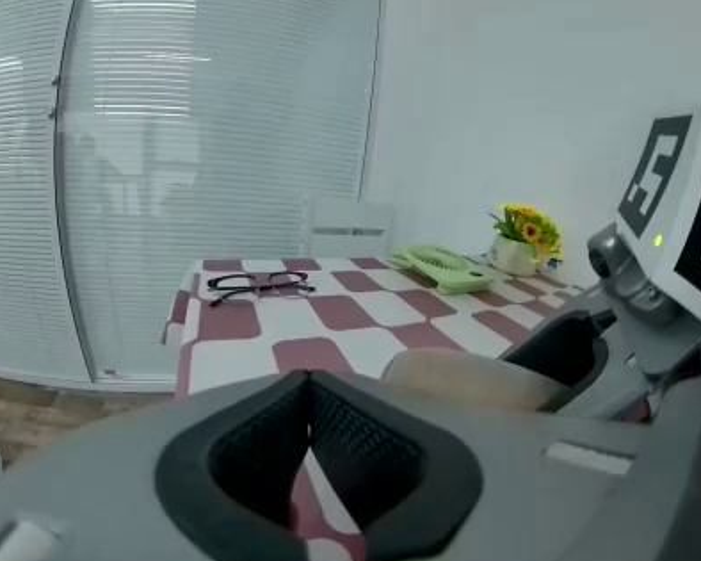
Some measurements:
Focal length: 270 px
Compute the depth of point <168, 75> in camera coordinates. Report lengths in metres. 0.543 m
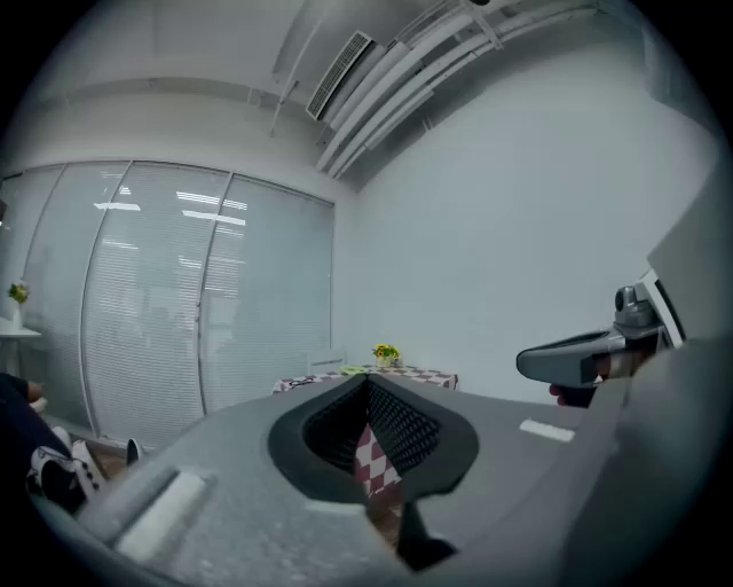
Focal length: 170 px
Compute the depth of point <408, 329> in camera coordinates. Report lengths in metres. 1.162 m
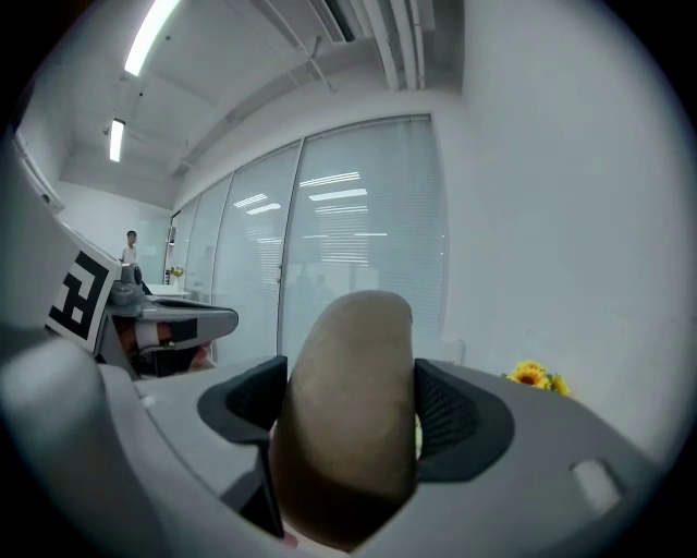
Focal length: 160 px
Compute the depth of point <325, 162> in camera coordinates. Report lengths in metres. 1.095 m
